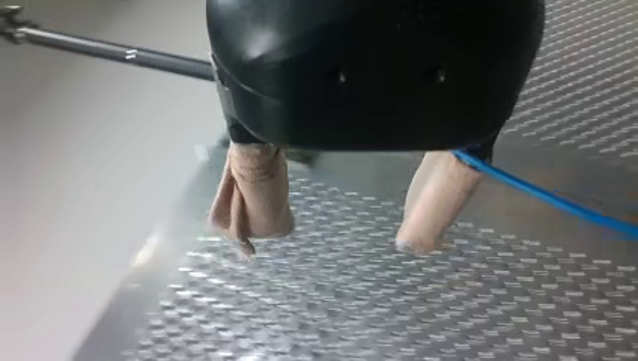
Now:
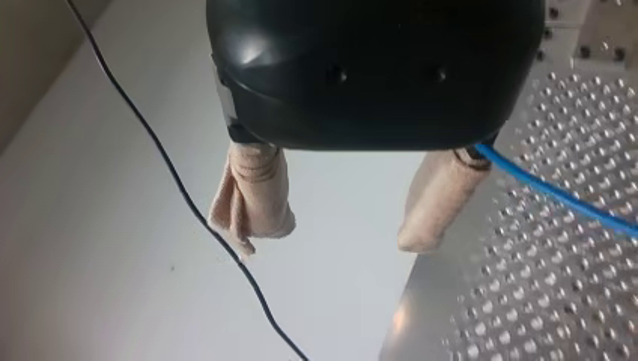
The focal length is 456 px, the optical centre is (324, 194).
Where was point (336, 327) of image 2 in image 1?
out of view
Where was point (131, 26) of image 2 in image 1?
out of view
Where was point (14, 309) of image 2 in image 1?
out of view
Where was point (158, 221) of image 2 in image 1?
out of view
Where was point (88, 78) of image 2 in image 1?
out of view
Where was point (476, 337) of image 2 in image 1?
out of view
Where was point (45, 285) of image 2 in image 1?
out of view
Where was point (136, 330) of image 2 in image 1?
out of view
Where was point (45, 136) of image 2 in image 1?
out of view
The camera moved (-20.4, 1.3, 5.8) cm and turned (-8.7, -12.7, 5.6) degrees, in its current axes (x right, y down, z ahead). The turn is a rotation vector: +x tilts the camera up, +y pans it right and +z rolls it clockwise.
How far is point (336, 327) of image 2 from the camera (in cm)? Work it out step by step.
In image 1: out of view, so can't triangulate
Depth by eye ≈ 116.5 cm
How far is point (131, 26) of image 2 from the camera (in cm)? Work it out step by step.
In image 1: out of view, so can't triangulate
Depth by eye ≈ 214.9 cm
